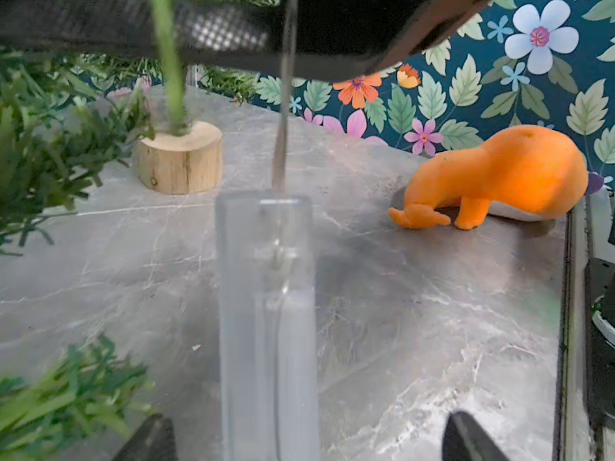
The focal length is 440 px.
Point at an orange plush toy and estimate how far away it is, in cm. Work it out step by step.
Pixel: (521, 174)
Endpoints: (406, 188), (586, 165)
Size in pixels = sqrt((586 - 406)^2 + (188 - 165)^2) = 181 px
Physical size: about 19.3 cm
Distance = focal length * physical size / size in pixels = 440 * 19.3 / 181 = 46.9 cm
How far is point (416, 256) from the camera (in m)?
0.437
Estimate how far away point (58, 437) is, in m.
0.110
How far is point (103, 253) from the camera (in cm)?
39.2
